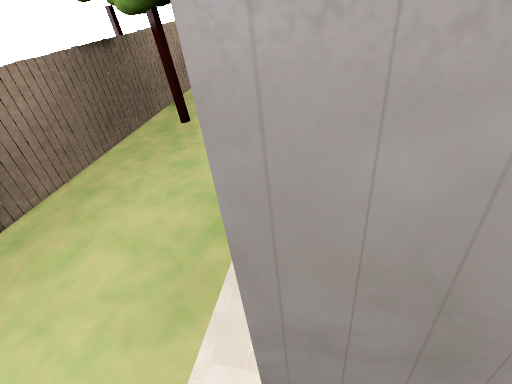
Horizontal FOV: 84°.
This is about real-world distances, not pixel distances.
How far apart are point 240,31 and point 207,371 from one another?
191.1 centimetres

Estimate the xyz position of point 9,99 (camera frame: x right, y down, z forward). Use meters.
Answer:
(-3.237, -1.215, 3.713)

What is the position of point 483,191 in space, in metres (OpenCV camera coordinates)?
(0.396, -0.001, 0.492)

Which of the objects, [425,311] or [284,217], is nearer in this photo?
[284,217]

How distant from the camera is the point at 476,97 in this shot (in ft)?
1.347

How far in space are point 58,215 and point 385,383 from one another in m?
4.258

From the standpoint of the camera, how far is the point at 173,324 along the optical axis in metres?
2.353

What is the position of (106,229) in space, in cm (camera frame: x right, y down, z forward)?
(-183.9, 46.1, 347.8)

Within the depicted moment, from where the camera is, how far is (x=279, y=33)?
416 mm

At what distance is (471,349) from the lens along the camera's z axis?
2.492ft

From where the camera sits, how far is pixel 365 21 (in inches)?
15.18

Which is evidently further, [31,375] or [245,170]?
[31,375]

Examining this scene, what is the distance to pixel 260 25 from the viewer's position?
16.34 inches

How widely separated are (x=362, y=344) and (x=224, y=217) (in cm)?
59.8

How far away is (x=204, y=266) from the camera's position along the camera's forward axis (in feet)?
9.267

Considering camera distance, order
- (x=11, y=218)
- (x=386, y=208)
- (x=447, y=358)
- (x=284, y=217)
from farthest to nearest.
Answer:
1. (x=11, y=218)
2. (x=447, y=358)
3. (x=284, y=217)
4. (x=386, y=208)

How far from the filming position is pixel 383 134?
47.1cm

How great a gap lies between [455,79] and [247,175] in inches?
14.63

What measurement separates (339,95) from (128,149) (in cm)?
559.2

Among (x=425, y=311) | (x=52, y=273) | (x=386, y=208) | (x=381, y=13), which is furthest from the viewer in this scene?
(x=52, y=273)

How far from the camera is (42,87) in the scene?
13.568 feet

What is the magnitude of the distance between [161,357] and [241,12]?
240.6 cm

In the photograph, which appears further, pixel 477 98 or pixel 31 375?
pixel 31 375
